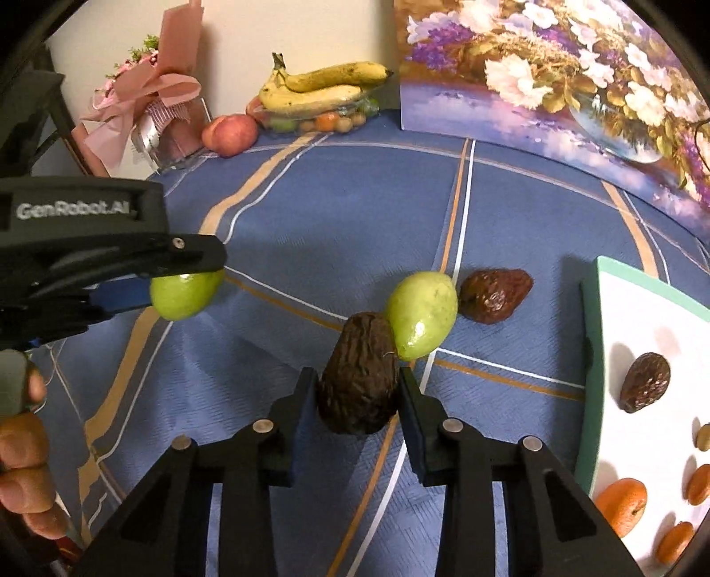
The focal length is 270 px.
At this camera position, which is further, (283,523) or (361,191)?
(361,191)

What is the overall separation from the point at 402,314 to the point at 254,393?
0.100 metres

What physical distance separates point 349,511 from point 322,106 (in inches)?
16.82

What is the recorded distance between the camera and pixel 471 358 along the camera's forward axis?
145 millimetres

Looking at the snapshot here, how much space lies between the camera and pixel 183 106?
0.300 metres

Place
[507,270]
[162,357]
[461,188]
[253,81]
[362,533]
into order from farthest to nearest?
[253,81]
[461,188]
[162,357]
[507,270]
[362,533]

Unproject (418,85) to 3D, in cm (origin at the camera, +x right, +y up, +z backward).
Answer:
(8.4, 28.2, -25.9)

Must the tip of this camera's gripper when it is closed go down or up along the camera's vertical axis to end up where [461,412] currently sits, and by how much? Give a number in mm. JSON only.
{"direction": "down", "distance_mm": 22}

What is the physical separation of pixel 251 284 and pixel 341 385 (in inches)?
4.85

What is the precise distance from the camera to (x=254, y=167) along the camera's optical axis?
0.310 m

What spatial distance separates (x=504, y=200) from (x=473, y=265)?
9.1cm

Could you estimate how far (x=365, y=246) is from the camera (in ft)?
0.657

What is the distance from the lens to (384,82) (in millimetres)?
286

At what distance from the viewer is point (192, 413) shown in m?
0.149

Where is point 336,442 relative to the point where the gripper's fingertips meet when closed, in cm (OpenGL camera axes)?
(-1.0, -3.7, -0.3)

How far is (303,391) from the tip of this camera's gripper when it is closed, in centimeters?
4.1

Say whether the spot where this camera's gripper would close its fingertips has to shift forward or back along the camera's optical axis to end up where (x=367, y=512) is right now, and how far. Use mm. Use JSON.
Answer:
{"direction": "back", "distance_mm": 20}

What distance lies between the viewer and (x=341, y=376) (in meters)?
0.113

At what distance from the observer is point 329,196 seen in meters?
0.241

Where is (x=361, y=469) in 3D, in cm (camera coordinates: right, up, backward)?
(0.4, -8.5, -12.2)

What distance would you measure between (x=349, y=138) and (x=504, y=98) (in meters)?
0.215

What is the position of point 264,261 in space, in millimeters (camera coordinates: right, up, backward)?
(-71, 35, -208)

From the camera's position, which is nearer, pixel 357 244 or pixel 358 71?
pixel 357 244

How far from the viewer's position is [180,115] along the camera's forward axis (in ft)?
0.969

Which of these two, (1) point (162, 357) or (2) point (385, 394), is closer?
(2) point (385, 394)

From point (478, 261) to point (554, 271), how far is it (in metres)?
0.065

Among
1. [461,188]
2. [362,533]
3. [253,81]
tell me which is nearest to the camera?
[362,533]
